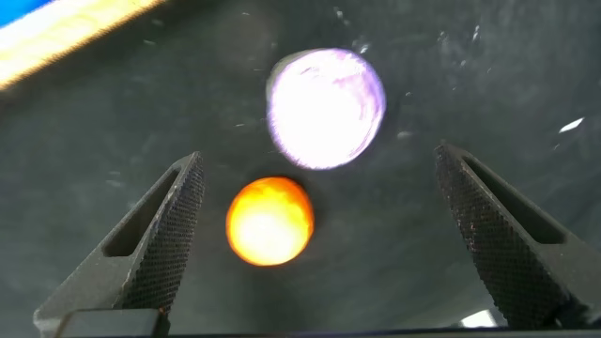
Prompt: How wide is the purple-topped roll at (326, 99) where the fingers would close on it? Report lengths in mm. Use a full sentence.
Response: The width across the purple-topped roll at (326, 99) works out to 63 mm.

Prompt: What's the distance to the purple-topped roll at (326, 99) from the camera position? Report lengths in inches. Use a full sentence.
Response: The purple-topped roll at (326, 99) appears at a camera distance of 6 in.

